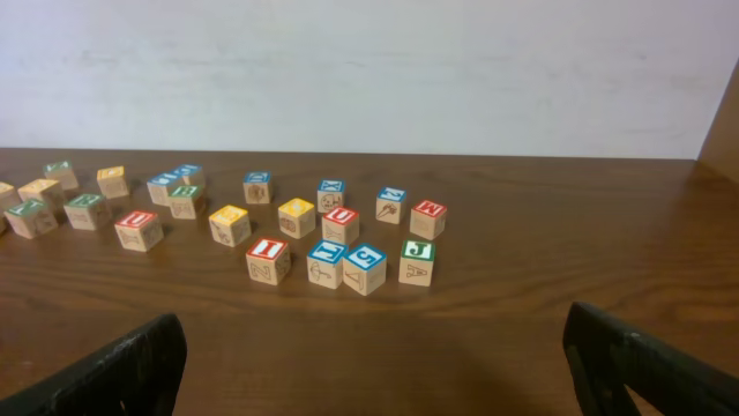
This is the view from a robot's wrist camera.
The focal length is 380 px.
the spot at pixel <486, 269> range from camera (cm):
37
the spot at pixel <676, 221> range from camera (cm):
45
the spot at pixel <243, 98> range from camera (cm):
58
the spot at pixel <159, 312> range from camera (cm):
32
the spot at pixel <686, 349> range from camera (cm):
29
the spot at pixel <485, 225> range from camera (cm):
44
